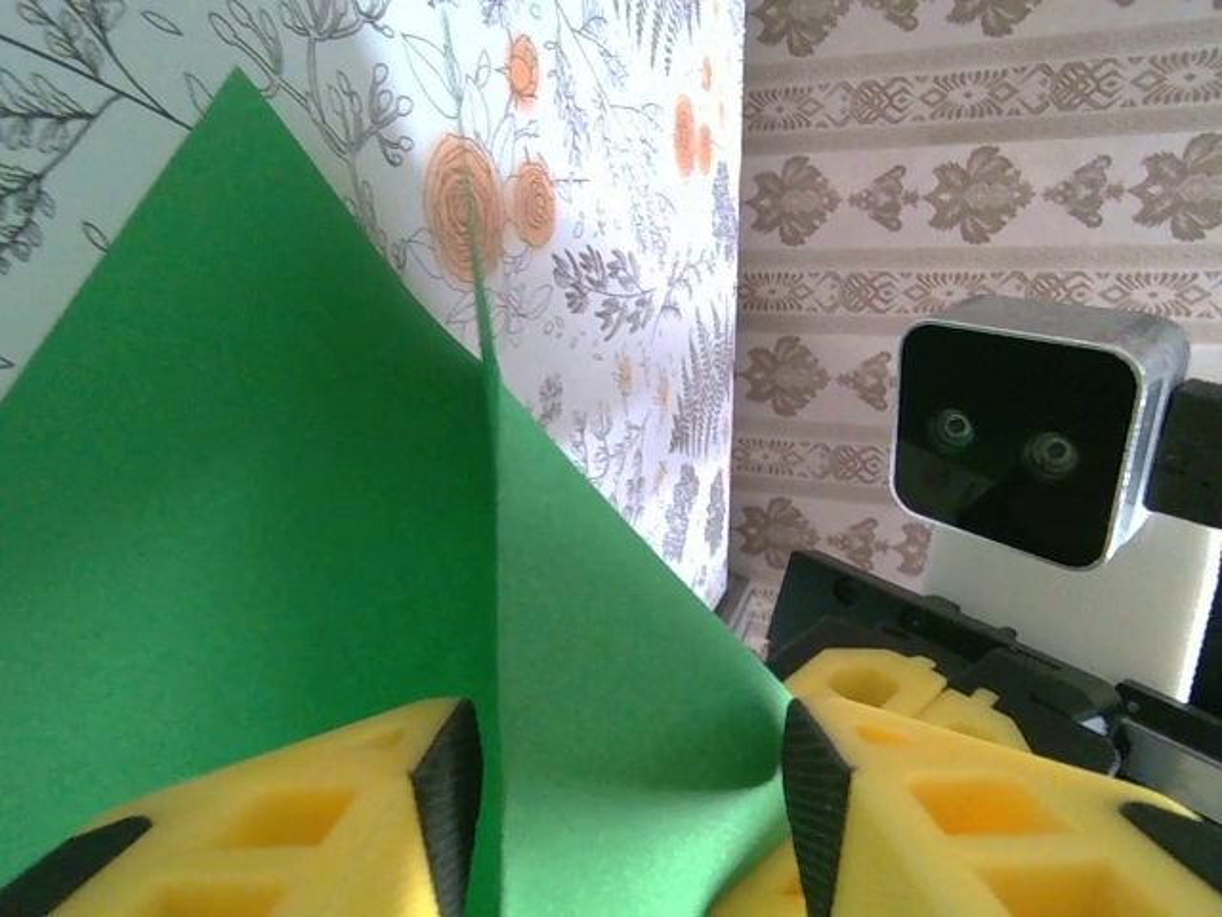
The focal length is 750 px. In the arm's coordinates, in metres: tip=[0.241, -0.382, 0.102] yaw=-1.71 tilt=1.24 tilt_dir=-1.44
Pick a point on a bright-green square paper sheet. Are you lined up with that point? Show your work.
Bright-green square paper sheet: pixel (291, 524)
Spot straight below the gripper: (192, 650)
Offset right in the image ≈ 0.022 m
Offset up in the image ≈ 0.015 m
Image right, in the arm's axes = (cos(yaw), sin(yaw)) = (cos(-1.71), sin(-1.71)) = (-0.139, -0.990)
Image up, in the arm's axes = (-sin(yaw), cos(yaw)) = (0.990, -0.139)
Move = offset right × image right + offset up × image up = 0.022 × (-0.139, -0.990) + 0.015 × (0.990, -0.139) = (0.012, -0.024) m
Target = tip + move = (0.241, -0.382) + (0.012, -0.024) = (0.253, -0.406) m
Length of the move = √(0.012² + (-0.024)²) = 0.027 m
Lined up (within 0.02 m)? 0.027 ≥ 0.02, so no
